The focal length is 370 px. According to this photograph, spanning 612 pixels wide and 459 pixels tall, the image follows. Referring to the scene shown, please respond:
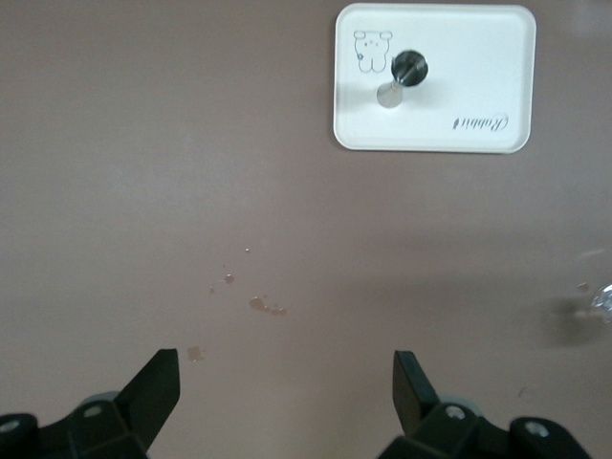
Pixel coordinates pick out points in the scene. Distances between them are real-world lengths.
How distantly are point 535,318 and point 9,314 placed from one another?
871mm

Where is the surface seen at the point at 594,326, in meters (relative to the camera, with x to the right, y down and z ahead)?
(0.474, 0.154, 0.611)

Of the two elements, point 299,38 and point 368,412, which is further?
point 368,412

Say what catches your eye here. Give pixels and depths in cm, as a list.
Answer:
- tray (478, 86): 57.9 cm

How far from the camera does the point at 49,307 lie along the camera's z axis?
608 millimetres

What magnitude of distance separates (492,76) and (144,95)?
54.9 cm

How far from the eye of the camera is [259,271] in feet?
1.98

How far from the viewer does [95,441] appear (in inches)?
3.55

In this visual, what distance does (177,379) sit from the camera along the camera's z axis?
155 mm

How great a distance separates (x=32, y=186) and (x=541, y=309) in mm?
854

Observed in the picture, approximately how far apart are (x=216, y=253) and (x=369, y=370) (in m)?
0.32

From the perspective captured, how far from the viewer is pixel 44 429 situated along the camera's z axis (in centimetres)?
10.6

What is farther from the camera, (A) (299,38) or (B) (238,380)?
(B) (238,380)

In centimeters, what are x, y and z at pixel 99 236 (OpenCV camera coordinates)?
(-34.0, 0.5, 59.9)

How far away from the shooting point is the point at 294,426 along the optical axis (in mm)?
623

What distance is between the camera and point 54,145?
0.59 meters

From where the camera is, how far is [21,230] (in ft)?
1.96
